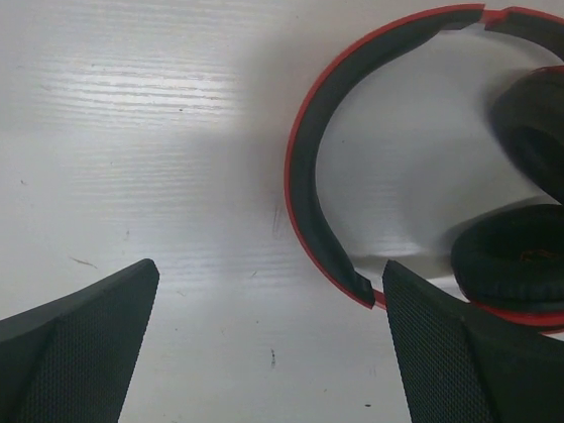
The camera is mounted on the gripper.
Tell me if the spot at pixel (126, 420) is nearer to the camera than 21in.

yes

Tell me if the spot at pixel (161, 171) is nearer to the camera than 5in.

no

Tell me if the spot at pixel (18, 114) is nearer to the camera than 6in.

no

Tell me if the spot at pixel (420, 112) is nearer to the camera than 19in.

yes

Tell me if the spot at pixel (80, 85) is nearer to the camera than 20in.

yes

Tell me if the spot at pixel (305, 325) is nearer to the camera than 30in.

yes

